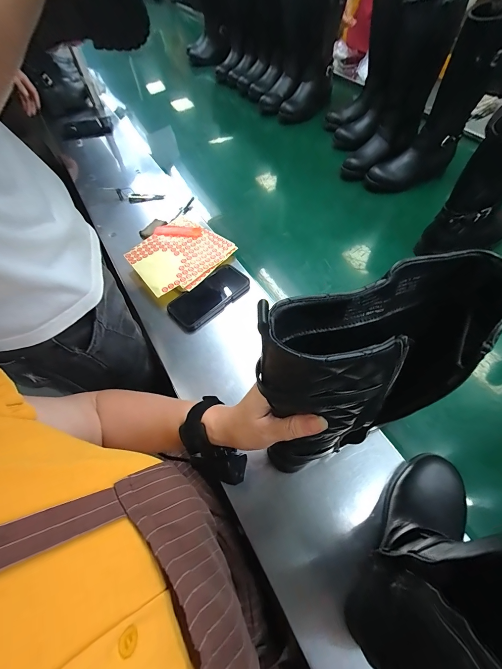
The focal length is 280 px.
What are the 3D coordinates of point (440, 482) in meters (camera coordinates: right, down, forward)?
(0.229, 0.179, 0.343)

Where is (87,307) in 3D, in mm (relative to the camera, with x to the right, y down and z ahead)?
(-218, -36, 377)

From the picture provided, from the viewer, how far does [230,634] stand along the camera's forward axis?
206 millimetres

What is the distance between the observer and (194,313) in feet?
1.77

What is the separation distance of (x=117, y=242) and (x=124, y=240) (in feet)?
0.09

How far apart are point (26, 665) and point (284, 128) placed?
1370 mm

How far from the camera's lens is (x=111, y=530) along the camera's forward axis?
192mm

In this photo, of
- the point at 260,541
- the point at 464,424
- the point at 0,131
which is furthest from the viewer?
the point at 260,541

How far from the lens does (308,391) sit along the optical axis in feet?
0.62

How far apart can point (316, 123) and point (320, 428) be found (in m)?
1.22

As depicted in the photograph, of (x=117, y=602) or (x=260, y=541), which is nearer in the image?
(x=117, y=602)

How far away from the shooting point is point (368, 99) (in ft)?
2.93

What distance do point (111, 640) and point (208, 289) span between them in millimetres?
492

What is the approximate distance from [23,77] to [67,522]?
116.4cm

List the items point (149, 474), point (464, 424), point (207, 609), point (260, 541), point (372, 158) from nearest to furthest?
1. point (207, 609)
2. point (149, 474)
3. point (464, 424)
4. point (260, 541)
5. point (372, 158)

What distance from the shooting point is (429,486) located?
0.34 m

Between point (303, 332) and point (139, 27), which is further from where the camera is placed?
point (139, 27)

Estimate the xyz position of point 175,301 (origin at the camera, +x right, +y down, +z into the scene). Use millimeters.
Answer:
(-153, -66, 568)

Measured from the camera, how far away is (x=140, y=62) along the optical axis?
1.83 meters

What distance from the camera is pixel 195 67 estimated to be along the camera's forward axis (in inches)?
55.88

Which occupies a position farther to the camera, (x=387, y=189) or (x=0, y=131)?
(x=387, y=189)

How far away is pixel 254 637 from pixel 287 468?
0.20m

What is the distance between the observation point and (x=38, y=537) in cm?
16.8
